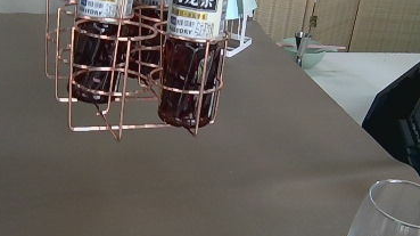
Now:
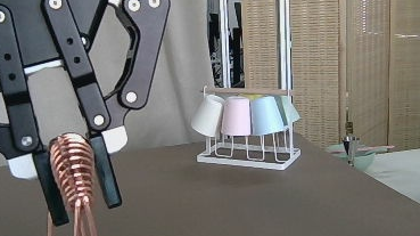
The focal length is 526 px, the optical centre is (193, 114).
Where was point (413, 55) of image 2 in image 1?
out of view
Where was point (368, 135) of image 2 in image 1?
[331, 31]
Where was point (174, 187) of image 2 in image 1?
hidden
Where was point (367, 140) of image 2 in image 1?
[328, 36]
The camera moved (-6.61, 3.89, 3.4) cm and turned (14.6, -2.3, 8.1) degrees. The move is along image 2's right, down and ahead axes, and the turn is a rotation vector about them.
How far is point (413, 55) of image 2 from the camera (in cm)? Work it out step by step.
Match in image 1: out of view, so can't triangulate
Estimated depth ≈ 225.6 cm
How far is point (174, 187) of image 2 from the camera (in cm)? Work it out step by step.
Match in image 1: hidden, so can't triangulate
Estimated depth ≈ 114.1 cm
